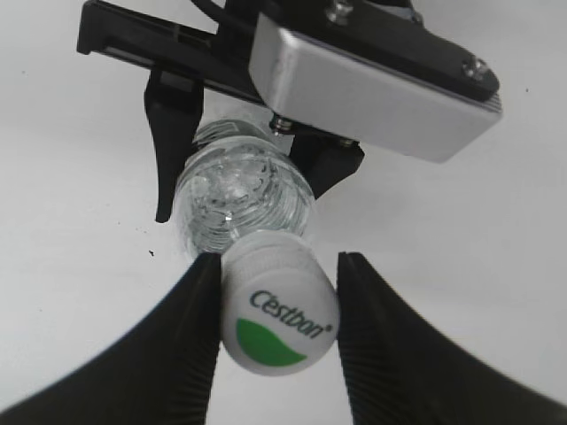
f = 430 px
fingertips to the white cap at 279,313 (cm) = 1.8
